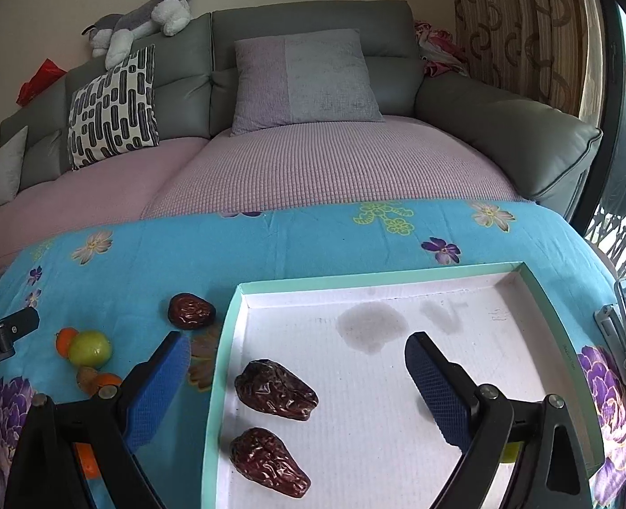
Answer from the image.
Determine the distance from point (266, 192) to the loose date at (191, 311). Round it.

0.25 m.

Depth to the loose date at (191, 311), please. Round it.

0.22 m.

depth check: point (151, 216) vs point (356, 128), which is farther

Point (356, 128).

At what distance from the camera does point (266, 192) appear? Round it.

0.42 m.

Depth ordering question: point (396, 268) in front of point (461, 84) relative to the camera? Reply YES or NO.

YES.

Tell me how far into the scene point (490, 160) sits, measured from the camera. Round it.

0.49 m.

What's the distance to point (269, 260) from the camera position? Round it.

0.29 m.

